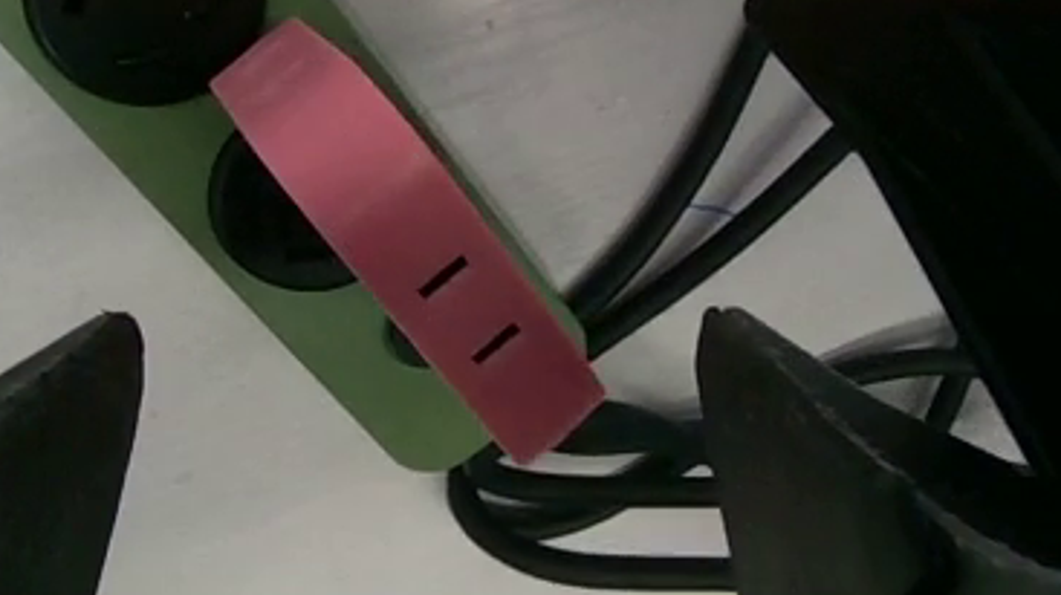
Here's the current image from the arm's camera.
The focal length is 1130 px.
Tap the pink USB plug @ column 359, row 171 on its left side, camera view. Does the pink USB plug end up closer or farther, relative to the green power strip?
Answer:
Farther.
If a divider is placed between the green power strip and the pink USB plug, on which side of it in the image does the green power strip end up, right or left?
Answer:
Left.
